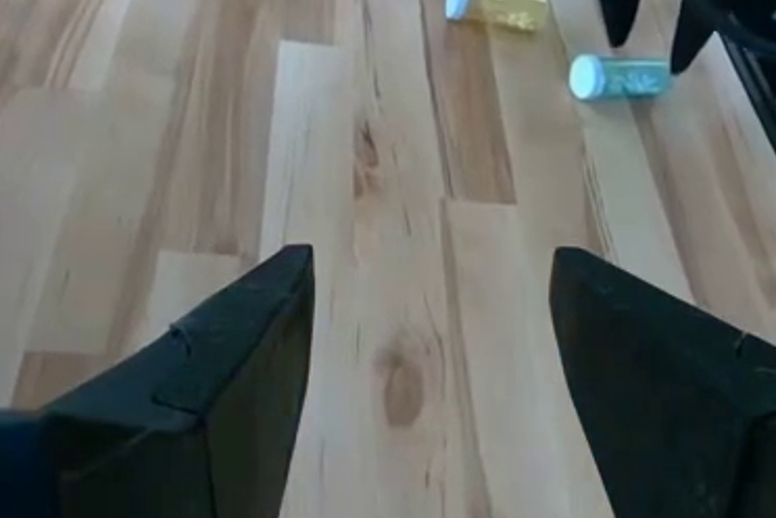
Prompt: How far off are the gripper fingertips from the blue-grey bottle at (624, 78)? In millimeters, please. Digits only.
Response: 336

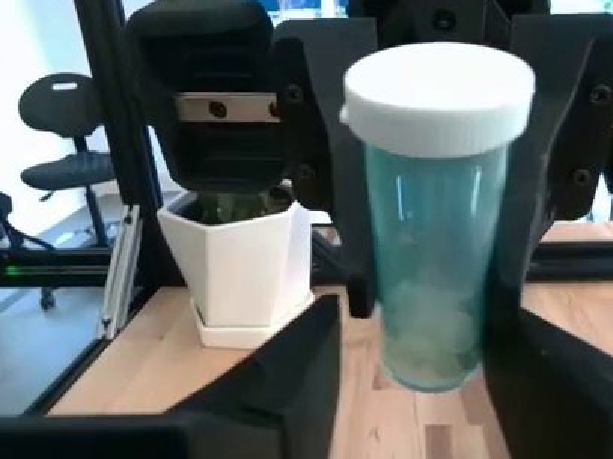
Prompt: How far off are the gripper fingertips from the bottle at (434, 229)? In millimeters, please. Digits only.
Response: 31

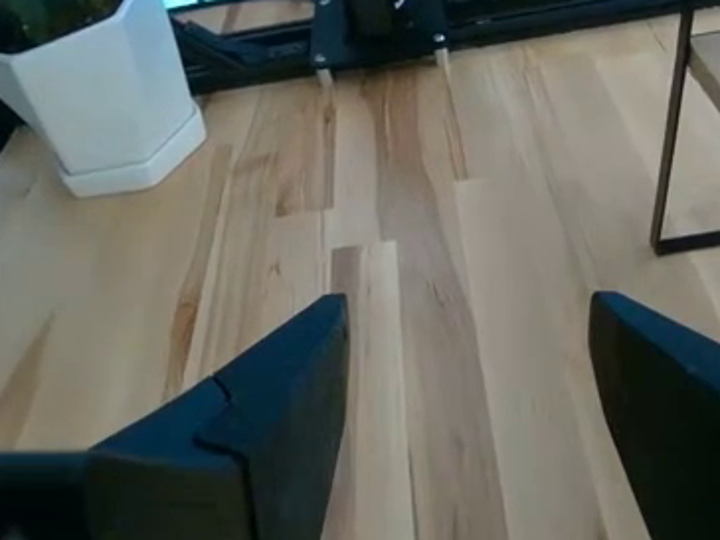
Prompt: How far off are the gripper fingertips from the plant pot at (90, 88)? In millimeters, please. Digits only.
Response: 422

